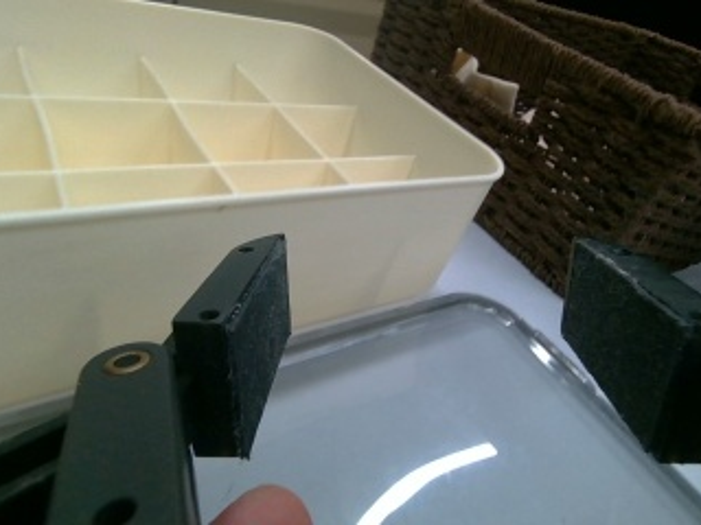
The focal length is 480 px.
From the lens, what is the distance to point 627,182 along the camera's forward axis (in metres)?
0.24

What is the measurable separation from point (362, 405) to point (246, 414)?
116mm

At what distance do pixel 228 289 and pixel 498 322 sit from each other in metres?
0.20

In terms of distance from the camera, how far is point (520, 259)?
11.85 inches

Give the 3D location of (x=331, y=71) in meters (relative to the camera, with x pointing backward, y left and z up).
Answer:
(-0.316, 0.012, 0.128)

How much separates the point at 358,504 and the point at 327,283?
0.269 ft

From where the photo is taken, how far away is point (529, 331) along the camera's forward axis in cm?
24.6

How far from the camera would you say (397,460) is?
172mm

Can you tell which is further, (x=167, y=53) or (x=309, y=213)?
(x=167, y=53)

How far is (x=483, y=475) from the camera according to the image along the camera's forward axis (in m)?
0.17

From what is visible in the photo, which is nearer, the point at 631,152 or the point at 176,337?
the point at 176,337

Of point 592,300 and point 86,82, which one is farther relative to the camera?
point 86,82

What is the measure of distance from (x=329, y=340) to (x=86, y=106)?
0.512ft

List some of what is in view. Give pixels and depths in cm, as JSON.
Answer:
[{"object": "basket", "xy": [594, 165], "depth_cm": 25.0}, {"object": "organiser box", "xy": [246, 206], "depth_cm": 14.6}]

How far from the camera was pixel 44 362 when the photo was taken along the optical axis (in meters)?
0.15

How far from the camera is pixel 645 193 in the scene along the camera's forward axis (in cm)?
23.0

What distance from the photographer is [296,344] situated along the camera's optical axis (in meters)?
0.20

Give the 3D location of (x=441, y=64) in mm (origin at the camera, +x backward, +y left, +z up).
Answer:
(-333, -65, 141)
